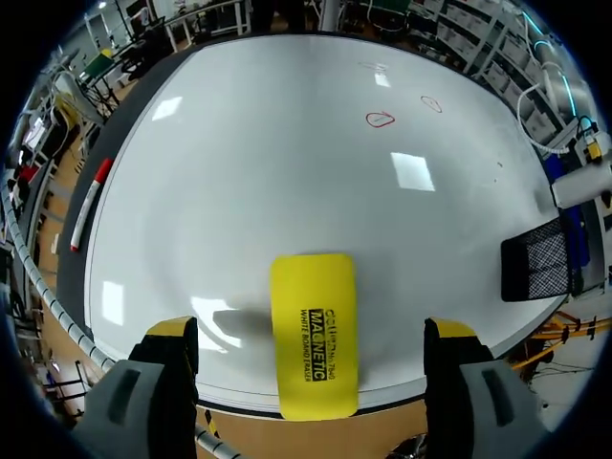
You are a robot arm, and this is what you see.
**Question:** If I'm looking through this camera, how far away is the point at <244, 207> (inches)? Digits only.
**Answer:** 6.0

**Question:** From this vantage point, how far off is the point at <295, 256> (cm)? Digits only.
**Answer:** 11.7

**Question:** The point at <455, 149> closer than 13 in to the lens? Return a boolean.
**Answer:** true

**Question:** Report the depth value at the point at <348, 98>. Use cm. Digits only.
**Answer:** 19.8

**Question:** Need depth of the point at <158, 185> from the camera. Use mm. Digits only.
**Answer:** 155

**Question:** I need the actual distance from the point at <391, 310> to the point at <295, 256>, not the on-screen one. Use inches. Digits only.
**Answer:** 3.3

